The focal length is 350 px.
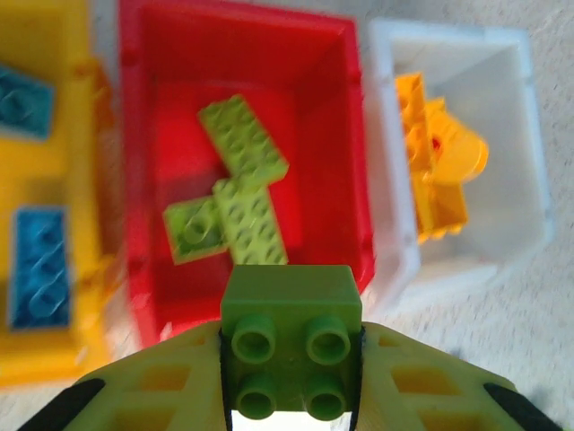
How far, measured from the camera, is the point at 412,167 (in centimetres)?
22.4

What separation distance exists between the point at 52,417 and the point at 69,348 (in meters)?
0.138

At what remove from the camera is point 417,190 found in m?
0.241

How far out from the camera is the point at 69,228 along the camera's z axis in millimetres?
140

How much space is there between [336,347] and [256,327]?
18mm

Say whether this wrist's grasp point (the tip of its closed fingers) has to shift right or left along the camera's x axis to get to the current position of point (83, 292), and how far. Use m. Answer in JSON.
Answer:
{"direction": "left", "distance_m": 0.084}

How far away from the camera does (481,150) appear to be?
22.7 cm

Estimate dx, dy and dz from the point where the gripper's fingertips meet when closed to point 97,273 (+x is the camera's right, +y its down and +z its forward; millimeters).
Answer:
(-79, -10, 49)

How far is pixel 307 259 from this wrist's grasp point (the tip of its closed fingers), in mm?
150

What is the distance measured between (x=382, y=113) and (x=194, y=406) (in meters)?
0.175

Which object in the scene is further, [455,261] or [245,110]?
[455,261]

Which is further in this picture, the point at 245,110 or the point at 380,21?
the point at 245,110

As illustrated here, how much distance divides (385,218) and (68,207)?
158mm

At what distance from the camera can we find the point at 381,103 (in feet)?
0.628

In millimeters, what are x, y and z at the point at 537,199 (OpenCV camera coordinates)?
(165, -10, 228)

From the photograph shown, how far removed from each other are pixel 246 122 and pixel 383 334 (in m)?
0.175

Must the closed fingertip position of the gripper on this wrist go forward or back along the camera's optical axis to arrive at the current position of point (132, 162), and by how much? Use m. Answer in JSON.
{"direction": "forward", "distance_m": 0.055}

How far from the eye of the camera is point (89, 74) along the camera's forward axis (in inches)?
5.72

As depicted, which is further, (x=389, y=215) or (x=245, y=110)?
(x=245, y=110)

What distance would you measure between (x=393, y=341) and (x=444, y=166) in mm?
185

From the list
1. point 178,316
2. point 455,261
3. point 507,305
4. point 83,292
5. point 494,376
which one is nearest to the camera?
point 494,376

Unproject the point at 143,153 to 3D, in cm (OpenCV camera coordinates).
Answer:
(-6.2, -2.6, 15.0)

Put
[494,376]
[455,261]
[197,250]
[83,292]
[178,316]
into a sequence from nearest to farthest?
[494,376] < [83,292] < [178,316] < [197,250] < [455,261]

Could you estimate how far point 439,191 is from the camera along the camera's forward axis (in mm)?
273

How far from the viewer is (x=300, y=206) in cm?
24.8

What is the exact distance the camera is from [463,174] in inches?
8.86

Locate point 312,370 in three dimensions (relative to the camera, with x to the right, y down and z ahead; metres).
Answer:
(0.006, 0.036, 0.080)
